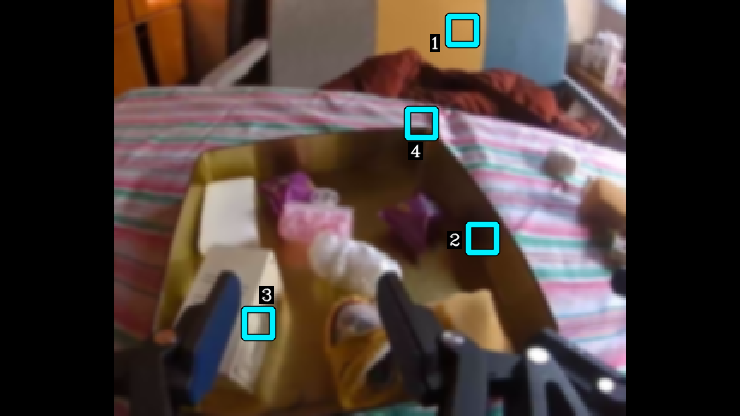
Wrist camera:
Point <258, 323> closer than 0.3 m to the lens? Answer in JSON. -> {"estimate": true}
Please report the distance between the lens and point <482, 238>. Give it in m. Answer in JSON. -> {"estimate_m": 0.284}
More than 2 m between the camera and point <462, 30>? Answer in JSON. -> {"estimate": false}
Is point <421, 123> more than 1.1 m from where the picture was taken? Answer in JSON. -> {"estimate": false}
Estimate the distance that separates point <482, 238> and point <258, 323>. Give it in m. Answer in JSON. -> {"estimate_m": 0.213}
